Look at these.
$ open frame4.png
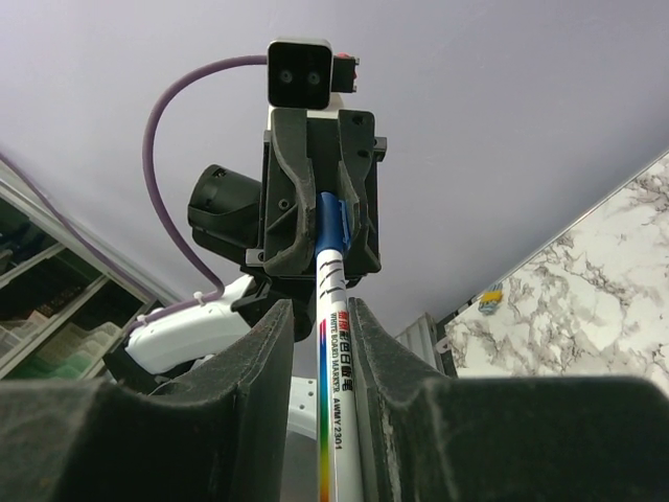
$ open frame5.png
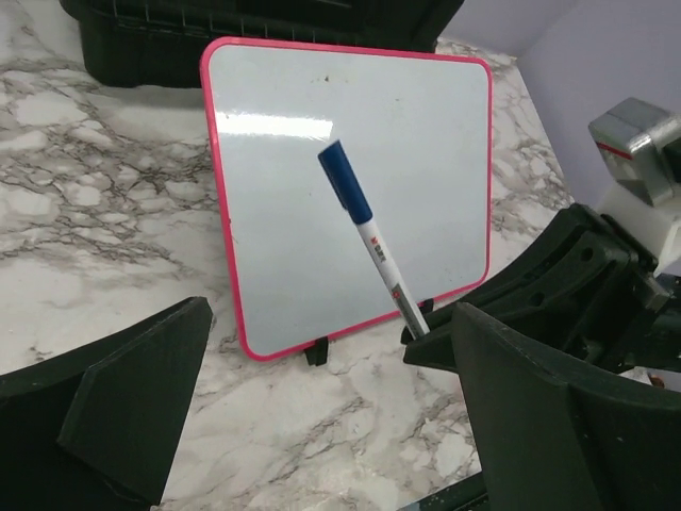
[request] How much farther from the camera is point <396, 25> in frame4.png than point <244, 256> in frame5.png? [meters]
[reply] 0.188 m
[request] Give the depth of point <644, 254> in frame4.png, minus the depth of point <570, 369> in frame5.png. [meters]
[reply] 0.380 m
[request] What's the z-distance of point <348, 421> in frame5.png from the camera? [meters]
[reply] About 0.436 m
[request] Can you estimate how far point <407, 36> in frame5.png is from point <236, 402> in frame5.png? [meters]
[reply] About 0.458 m
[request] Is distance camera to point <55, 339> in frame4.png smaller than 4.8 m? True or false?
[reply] True
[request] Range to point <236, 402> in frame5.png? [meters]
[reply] About 0.391 m
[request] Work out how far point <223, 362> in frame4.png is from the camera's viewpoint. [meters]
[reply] About 0.090 m
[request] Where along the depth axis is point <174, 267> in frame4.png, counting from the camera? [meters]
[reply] About 0.751 m
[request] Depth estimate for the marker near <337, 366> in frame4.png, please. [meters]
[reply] About 0.118 m
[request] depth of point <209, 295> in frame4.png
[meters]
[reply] About 0.416 m
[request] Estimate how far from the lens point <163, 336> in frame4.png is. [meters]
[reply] About 0.435 m
